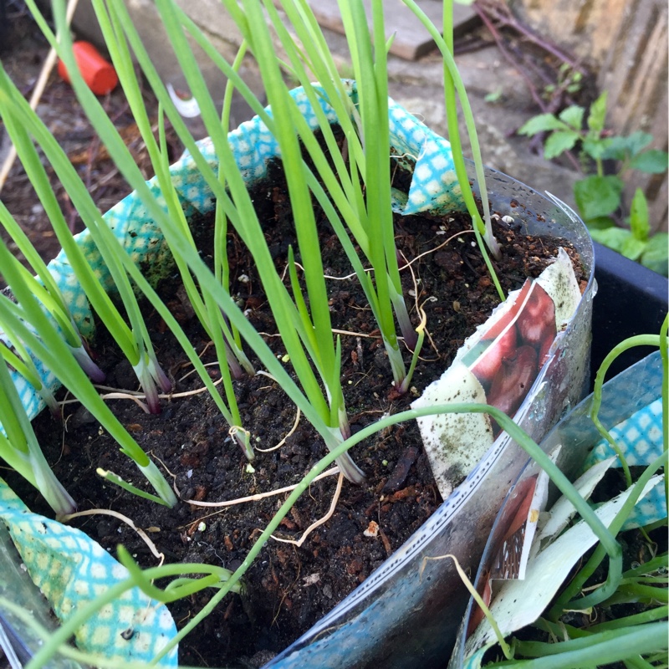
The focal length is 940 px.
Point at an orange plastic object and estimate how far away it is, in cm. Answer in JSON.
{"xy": [92, 68], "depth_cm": 89.6}
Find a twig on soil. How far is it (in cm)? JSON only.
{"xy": [258, 495], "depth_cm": 40.6}
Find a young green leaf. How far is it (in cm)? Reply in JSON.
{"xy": [639, 217], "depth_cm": 59.8}
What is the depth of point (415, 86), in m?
0.882
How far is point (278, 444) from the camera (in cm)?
42.2
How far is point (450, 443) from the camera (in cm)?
38.3
